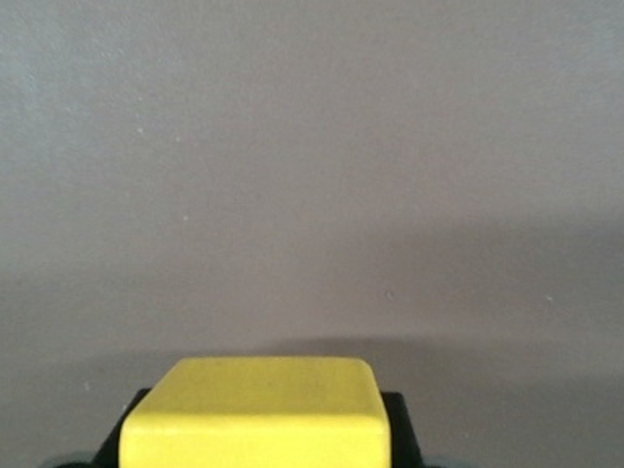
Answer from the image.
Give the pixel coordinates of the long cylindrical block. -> No long cylindrical block in this image.
